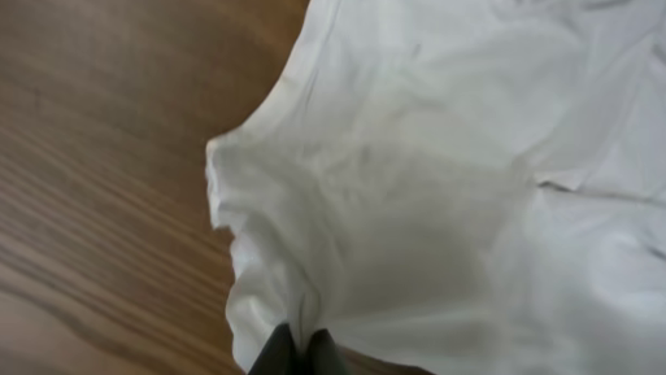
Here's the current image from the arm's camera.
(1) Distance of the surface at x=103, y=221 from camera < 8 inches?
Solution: no
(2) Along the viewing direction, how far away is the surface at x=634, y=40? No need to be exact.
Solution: The surface at x=634, y=40 appears at a camera distance of 14 inches.
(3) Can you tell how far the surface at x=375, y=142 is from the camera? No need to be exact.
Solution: The depth of the surface at x=375, y=142 is 13 inches.
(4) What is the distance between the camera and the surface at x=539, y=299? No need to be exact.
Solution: The z-distance from the camera to the surface at x=539, y=299 is 15 inches.
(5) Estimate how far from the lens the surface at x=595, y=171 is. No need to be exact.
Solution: The surface at x=595, y=171 appears at a camera distance of 14 inches.
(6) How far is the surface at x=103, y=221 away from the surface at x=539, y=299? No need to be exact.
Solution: The distance of the surface at x=103, y=221 from the surface at x=539, y=299 is about 14 inches.
